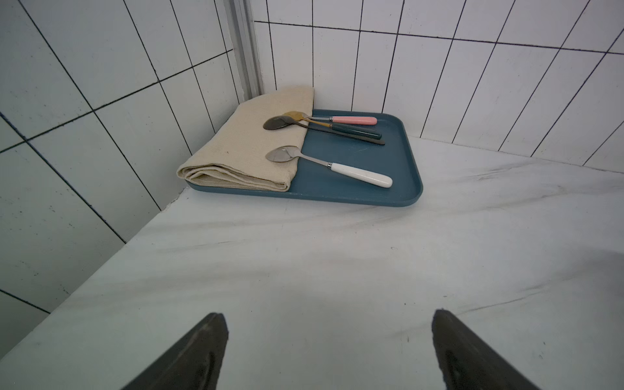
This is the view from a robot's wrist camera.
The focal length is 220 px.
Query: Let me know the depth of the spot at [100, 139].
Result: ~23.1 cm.
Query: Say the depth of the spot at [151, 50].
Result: ~27.1 cm.
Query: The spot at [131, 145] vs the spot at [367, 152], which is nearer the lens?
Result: The spot at [131, 145].
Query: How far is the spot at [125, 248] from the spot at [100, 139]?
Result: ~11.2 cm.
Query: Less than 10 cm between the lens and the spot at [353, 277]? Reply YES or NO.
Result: NO.
